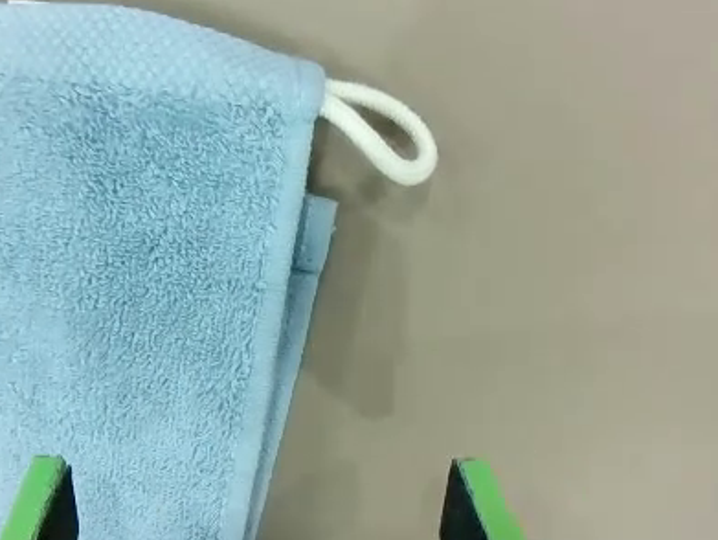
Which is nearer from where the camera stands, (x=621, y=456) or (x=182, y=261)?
(x=182, y=261)

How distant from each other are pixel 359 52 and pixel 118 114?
0.191ft

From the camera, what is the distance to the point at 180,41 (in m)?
0.142

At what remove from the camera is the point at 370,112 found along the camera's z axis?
6.01 inches

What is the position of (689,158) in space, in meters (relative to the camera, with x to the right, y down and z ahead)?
(0.089, -0.029, 0.161)

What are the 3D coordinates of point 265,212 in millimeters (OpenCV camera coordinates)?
(-21, -13, 151)

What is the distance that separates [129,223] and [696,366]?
0.161 m

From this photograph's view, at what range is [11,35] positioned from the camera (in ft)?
0.457

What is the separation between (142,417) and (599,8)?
15.8cm

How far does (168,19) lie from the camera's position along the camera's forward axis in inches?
5.57

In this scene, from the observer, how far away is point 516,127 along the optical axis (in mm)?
156

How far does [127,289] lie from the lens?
0.516 ft

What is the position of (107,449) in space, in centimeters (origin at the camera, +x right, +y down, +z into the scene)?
(-6.7, 4.9, 16.7)

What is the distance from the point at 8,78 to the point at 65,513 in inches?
4.07

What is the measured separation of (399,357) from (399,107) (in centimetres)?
6.1

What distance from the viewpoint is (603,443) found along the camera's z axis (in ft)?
0.585

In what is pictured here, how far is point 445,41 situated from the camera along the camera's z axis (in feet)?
0.493

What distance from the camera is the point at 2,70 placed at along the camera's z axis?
0.464 ft

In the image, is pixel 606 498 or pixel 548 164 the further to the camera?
pixel 606 498

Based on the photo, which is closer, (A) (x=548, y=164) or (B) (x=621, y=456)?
(A) (x=548, y=164)

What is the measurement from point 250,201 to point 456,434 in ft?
0.268
